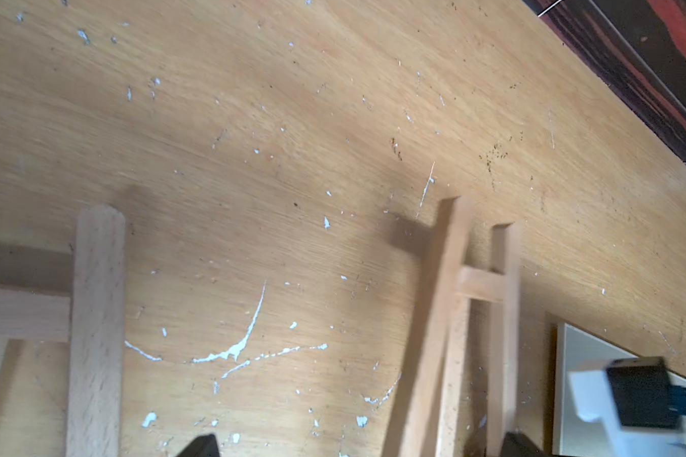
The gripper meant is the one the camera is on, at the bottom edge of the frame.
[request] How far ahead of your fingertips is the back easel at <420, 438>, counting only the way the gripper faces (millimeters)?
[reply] Around 82 millimeters.
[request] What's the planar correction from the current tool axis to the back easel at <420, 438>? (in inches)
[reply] Right by 1.7 inches; down by 4.1 inches.
